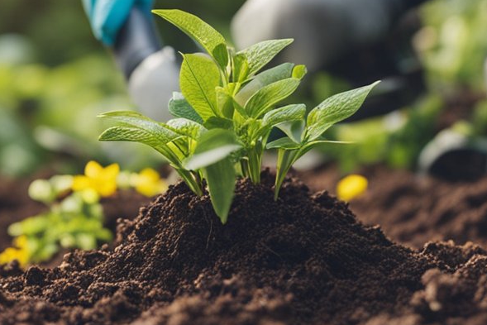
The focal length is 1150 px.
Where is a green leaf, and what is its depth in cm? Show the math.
Location: (137, 130)
Edge pixels: (99, 116), (178, 136)
Span in the image = √((178 - 99)² + (136 - 116)²) = 81 px
Actual span ≈ 4.7 cm
Depth = focal length · actual span / span in the image = 1150 · 4.7 / 81 = 66.7 cm
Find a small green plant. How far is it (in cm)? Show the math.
Location: (231, 113)
Edge pixels: (103, 131), (362, 103)
Span in the image = √((362 - 103)² + (131 - 103)²) = 261 px
Actual span ≈ 15.3 cm
Depth = focal length · actual span / span in the image = 1150 · 15.3 / 261 = 67.4 cm
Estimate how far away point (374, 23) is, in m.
0.896
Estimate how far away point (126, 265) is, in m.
0.678
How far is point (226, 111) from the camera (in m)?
0.672
